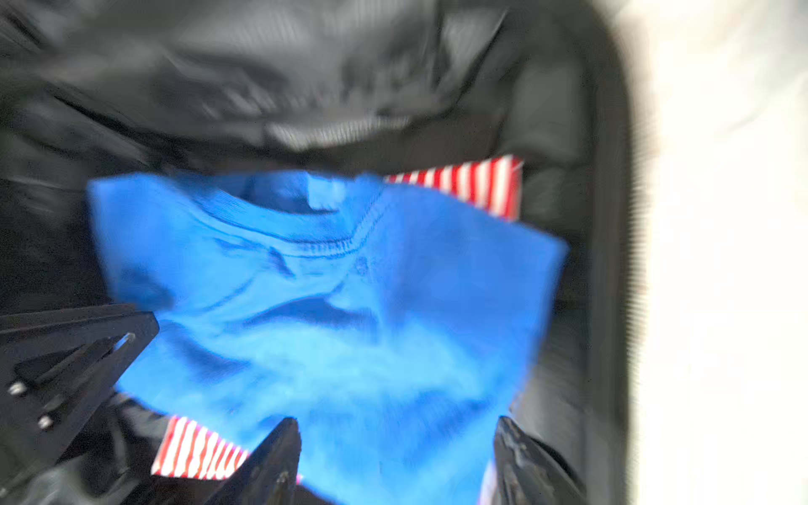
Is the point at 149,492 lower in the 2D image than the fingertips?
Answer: yes
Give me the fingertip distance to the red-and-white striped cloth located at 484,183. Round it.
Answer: about 11 centimeters
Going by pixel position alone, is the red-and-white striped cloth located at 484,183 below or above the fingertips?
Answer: above
